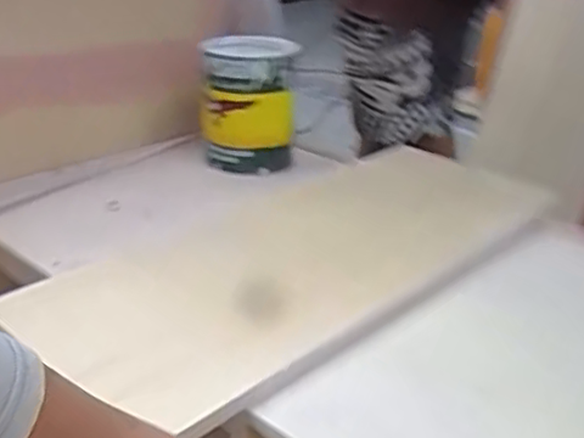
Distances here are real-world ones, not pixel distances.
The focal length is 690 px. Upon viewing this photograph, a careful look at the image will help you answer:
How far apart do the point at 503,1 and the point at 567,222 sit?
1.11m

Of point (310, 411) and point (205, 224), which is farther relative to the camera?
point (205, 224)

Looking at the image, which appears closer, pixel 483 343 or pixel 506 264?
pixel 483 343

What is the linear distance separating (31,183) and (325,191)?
469mm

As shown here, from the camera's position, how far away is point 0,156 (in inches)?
44.18

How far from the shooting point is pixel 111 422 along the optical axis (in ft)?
1.17

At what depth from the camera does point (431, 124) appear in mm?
1239

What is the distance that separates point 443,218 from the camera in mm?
983

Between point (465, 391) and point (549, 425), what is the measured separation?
0.08m

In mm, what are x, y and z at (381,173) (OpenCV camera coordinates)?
(144, -74, 1112)

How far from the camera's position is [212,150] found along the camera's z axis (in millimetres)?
1158

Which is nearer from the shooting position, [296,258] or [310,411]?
[310,411]

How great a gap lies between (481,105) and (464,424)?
229.3cm

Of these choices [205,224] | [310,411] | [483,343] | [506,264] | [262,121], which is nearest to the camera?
[310,411]

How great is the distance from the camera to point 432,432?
64.1 cm

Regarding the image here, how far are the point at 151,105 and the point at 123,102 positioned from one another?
0.155 ft

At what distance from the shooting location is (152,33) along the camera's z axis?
1130mm

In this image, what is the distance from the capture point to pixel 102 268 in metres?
0.89

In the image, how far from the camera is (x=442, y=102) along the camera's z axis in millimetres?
1236

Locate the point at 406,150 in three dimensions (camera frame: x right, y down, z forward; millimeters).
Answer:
(206, -123, 1235)

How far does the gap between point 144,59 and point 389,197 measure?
1.545 feet

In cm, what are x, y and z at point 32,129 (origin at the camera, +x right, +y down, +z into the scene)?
(-42.7, -14.7, 113.6)

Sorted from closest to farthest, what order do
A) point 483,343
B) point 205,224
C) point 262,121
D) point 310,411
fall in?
point 310,411
point 483,343
point 205,224
point 262,121
